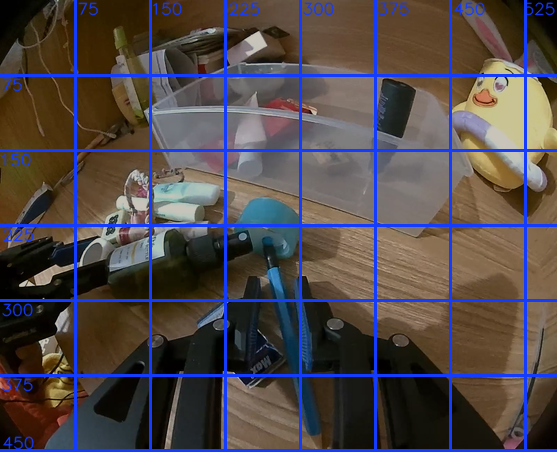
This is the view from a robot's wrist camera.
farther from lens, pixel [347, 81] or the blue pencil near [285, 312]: pixel [347, 81]
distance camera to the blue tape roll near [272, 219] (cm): 12.0
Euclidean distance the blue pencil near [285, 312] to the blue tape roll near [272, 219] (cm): 5.3
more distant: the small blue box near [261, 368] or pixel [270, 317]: pixel [270, 317]
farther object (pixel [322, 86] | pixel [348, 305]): pixel [322, 86]
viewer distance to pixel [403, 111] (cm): 11.5
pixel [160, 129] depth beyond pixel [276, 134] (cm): 4.0
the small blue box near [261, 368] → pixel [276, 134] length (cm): 13.9
